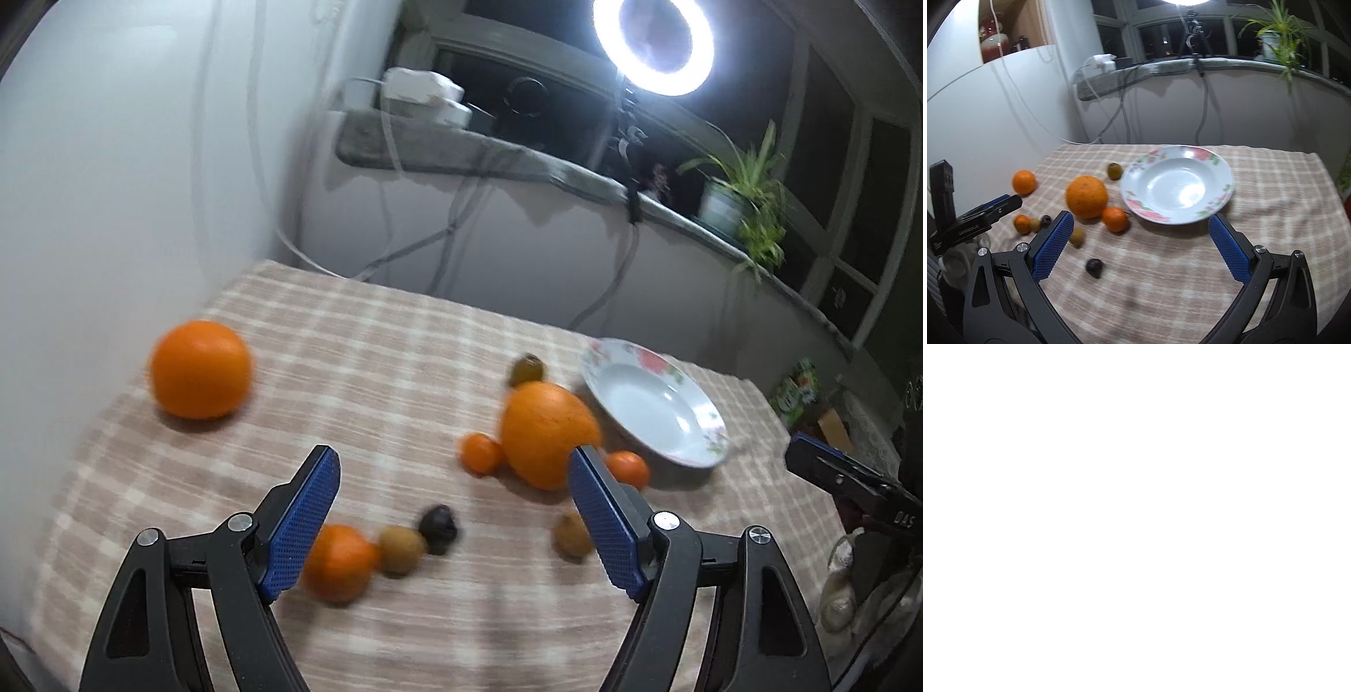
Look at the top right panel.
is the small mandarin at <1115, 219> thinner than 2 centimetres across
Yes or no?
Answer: no
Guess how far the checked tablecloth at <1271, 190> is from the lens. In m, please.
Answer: 0.209 metres, roughly.
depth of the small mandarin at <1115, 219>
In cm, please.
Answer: It's roughly 21.2 centimetres from the lens.
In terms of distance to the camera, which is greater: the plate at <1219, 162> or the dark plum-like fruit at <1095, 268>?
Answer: Looks like the plate.
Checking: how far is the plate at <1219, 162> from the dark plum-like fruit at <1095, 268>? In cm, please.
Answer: Looks like 25.0 centimetres.
